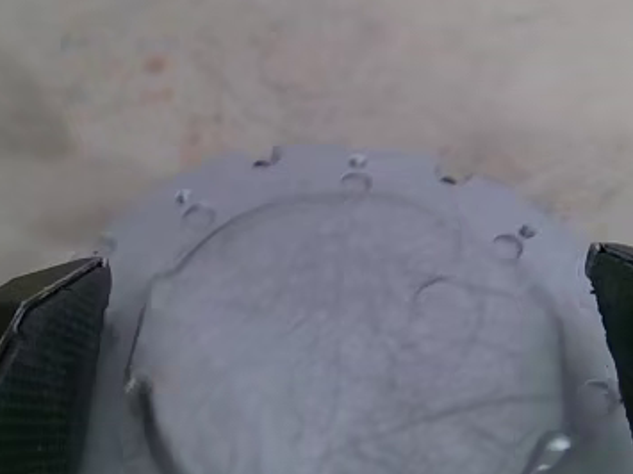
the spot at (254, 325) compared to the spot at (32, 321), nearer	The spot at (32, 321)
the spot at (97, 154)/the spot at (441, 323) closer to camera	The spot at (441, 323)
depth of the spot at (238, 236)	10.3 centimeters
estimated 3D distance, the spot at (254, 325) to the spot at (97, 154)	8.3 centimeters
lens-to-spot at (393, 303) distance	9.6 centimeters
